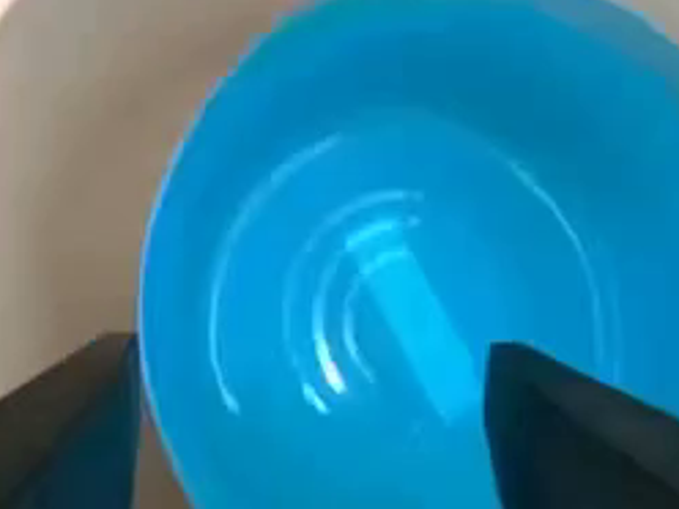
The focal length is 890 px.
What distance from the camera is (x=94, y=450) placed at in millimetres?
82

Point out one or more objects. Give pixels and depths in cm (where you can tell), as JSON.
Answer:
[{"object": "cream bowl", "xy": [67, 138], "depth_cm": 17.3}, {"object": "blue bowl", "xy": [447, 247]}]

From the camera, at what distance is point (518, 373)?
100 mm

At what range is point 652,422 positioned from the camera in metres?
0.09

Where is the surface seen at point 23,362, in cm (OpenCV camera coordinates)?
(-6.0, 2.1, 16.4)

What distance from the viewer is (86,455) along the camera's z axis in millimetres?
78

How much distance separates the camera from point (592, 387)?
0.309 feet

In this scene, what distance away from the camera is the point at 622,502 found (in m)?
0.08

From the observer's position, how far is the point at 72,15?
0.16m

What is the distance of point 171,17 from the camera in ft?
0.59

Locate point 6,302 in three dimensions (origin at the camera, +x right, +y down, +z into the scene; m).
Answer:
(-0.063, 0.009, 0.163)
